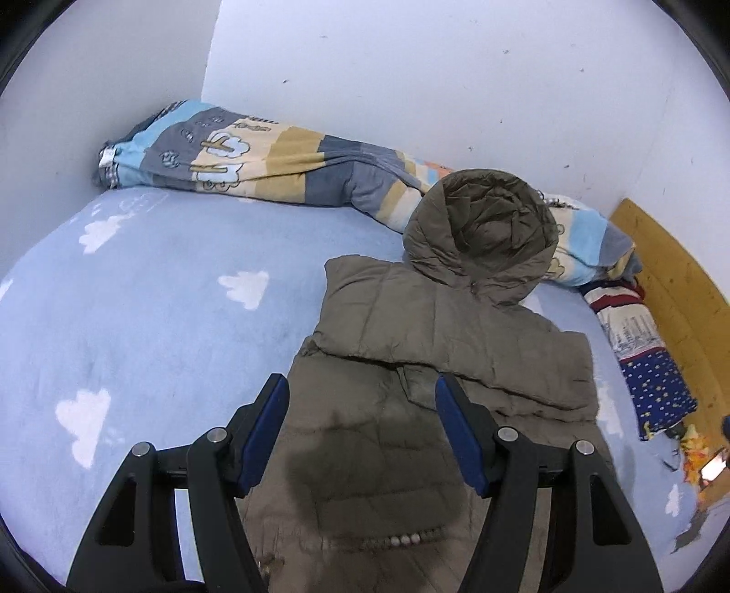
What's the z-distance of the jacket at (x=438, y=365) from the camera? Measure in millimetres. Approximately 272 mm.
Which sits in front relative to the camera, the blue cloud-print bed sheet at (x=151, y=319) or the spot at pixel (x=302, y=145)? The blue cloud-print bed sheet at (x=151, y=319) is nearer the lens.
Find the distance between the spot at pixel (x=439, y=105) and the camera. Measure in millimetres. About 769 mm.
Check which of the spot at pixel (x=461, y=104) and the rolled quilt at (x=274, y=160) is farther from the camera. The spot at pixel (x=461, y=104) is more distant.
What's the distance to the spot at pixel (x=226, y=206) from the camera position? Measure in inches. It's roughly 20.2 in from the lens.
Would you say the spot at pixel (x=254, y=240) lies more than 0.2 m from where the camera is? yes
